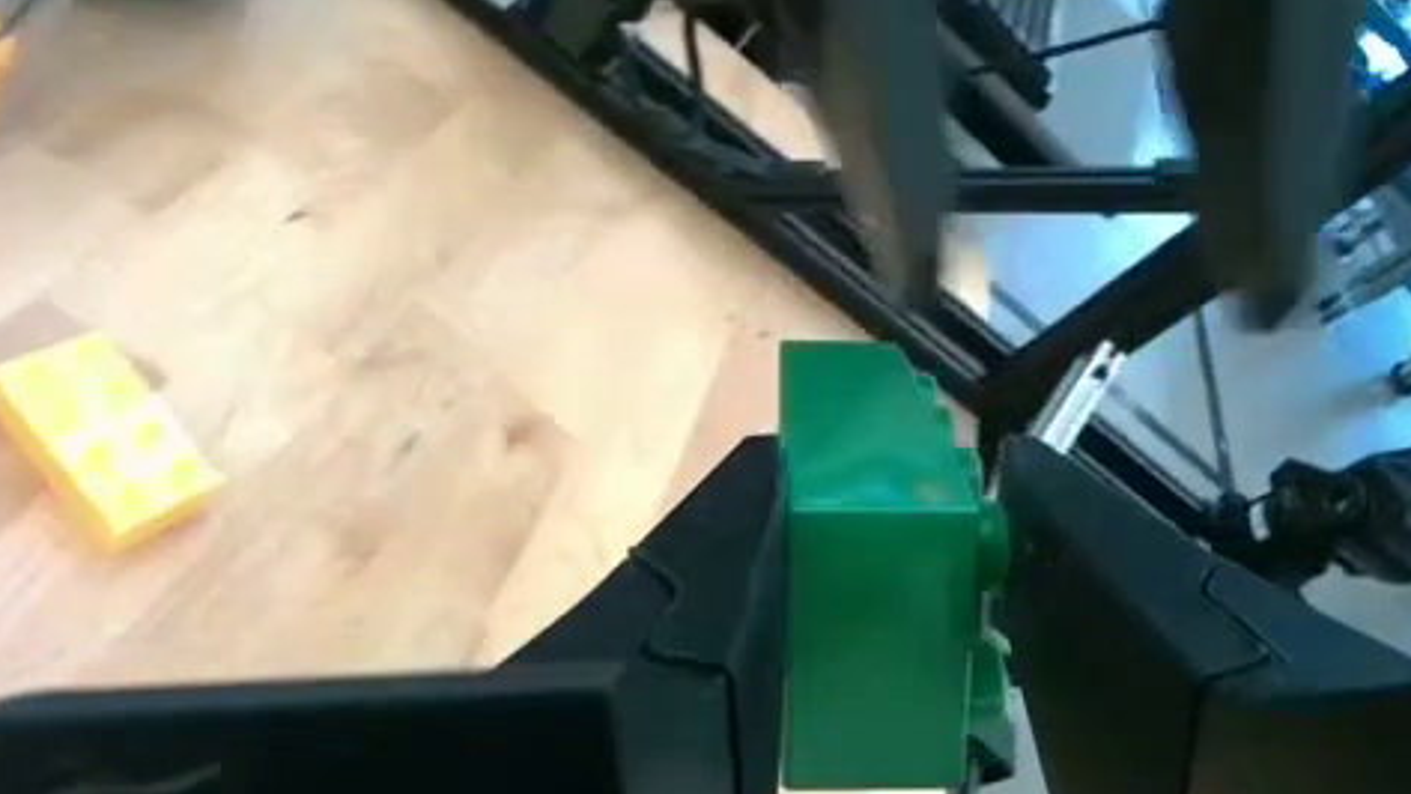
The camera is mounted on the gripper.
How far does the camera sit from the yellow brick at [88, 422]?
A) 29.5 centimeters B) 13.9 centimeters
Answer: A)
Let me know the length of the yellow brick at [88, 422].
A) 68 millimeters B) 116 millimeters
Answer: A)
